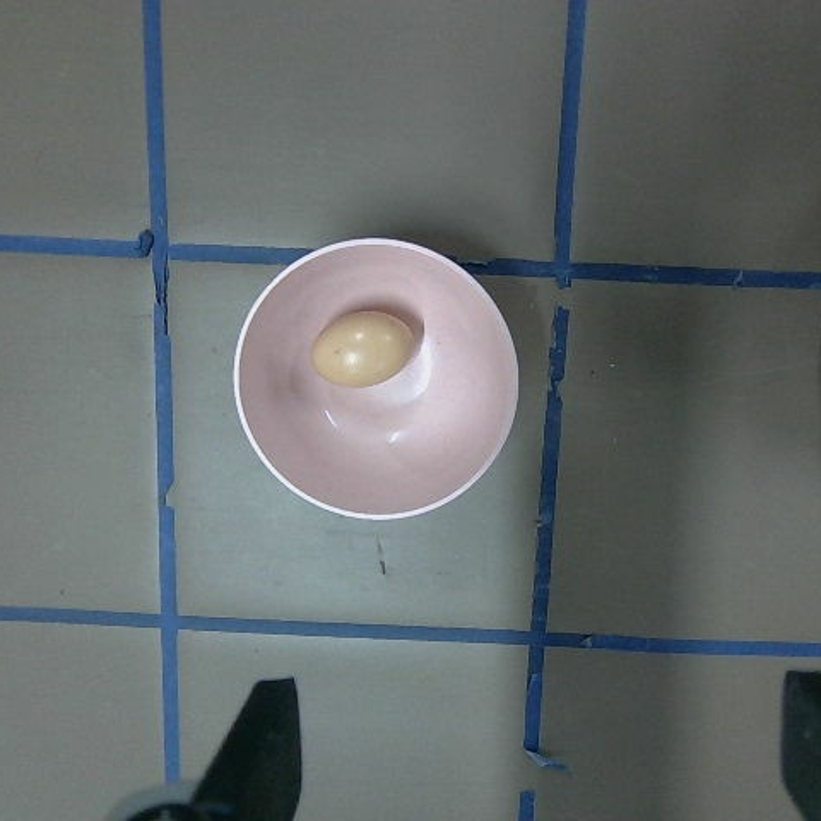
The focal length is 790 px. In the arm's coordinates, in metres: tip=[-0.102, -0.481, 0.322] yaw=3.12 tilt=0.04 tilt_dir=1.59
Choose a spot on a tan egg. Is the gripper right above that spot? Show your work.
Tan egg: pixel (363, 349)
Where the gripper would land: (499, 444)
Offset right in the image ≈ -0.074 m
Offset up in the image ≈ 0.050 m
Image right, in the arm's axes = (cos(yaw), sin(yaw)) = (cos(3.12), sin(3.12)) = (-1.000, 0.022)
Image up, in the arm's axes = (-sin(yaw), cos(yaw)) = (-0.022, -1.000)
Move = offset right · image right + offset up · image up = -0.074 · (-1.000, 0.022) + 0.050 · (-0.022, -1.000) = (0.073, -0.052) m
Goal = tip + move = (-0.102, -0.481) + (0.073, -0.052) = (-0.029, -0.533) m
Distance to move = √(0.073² + (-0.052)²) = 0.090 m
Lined up (within 0.02 m)? 0.090 ≥ 0.02, so no
